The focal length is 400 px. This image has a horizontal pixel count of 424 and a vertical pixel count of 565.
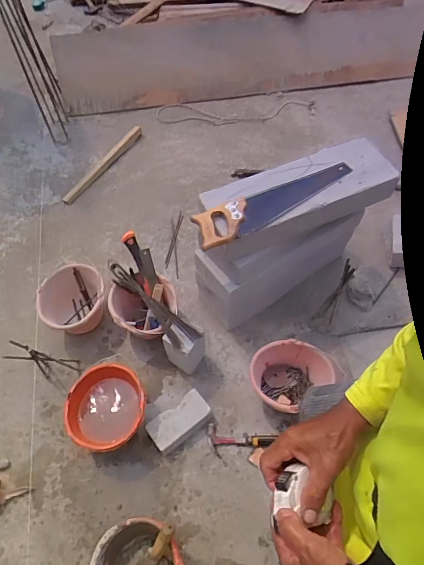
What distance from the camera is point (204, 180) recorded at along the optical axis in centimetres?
192.2

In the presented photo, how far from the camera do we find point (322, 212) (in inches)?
47.58

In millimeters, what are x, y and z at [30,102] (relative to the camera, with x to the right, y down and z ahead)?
(-1023, -1017, 2268)

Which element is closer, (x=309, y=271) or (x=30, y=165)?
(x=309, y=271)

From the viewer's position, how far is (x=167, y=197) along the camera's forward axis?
1823mm

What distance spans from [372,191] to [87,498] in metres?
1.292

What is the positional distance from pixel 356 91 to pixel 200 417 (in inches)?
75.25

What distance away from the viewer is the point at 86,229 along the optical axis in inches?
70.00

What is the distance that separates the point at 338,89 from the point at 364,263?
1078 mm

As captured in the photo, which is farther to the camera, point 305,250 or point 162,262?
point 162,262

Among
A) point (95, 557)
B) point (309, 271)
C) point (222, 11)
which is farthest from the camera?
point (222, 11)

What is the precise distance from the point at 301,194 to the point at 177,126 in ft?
3.890

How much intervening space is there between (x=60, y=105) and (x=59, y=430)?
171.0cm

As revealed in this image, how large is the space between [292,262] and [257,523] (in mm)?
837

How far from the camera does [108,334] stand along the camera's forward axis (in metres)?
1.519

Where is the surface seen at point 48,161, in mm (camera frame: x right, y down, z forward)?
(-814, -602, 2001)

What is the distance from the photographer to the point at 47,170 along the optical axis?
1.968 m

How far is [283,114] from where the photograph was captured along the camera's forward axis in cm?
214.0

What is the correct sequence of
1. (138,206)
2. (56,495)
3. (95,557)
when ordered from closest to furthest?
1. (95,557)
2. (56,495)
3. (138,206)

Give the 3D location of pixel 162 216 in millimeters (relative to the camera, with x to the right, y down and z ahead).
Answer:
(-219, -291, 1783)

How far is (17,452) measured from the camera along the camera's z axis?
1.318 m

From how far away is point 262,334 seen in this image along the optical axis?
1521mm

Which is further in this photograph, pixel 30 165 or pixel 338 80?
pixel 338 80
